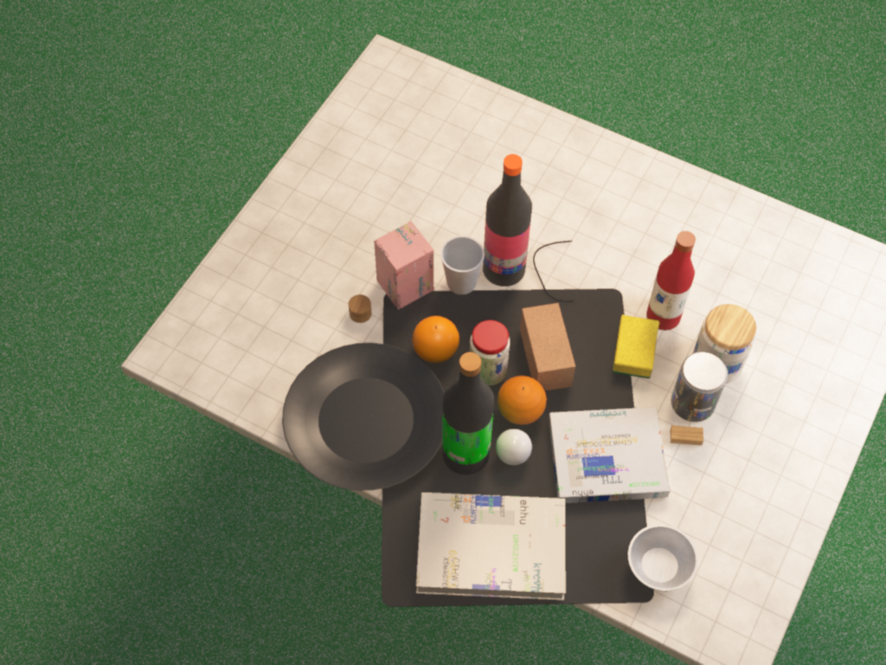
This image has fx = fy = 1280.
* **viewer distance to the book at [491, 546]:** 2.0 m
* **camera depth of the spot at [531, 515]:** 2.0 m
* **Distance (the ball at [513, 447], the box at [547, 346]):** 0.2 m
* **viewer distance to the box at [547, 346]:** 2.1 m
* **range to the ball at [513, 447]:** 2.0 m
* **the spot at [669, 320] distance from lens:** 2.2 m
